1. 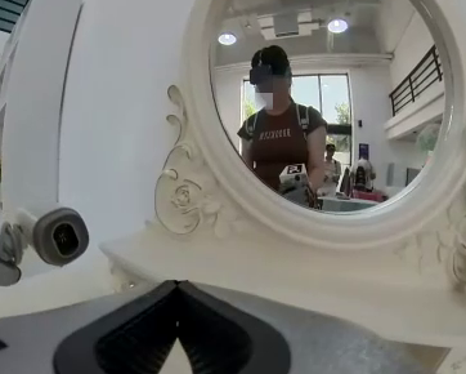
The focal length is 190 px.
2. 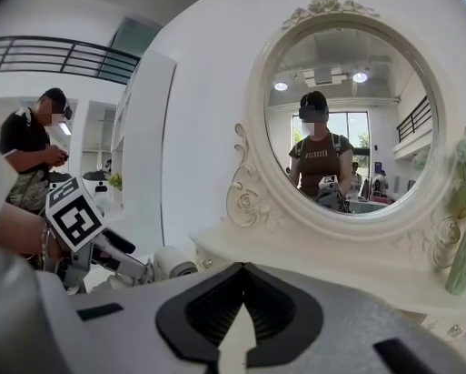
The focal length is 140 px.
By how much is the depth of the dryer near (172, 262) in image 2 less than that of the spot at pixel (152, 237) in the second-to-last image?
11.6 cm
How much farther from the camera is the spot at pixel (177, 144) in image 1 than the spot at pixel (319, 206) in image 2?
11.0 cm
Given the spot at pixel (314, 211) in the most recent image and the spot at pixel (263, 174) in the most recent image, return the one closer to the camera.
The spot at pixel (314, 211) in the most recent image
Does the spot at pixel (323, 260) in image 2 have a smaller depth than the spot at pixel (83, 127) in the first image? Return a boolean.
True
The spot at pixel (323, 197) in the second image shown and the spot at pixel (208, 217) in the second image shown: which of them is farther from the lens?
The spot at pixel (208, 217) in the second image shown
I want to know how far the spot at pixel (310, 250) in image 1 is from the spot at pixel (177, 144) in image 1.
30.8 cm
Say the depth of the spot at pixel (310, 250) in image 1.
30.1 cm
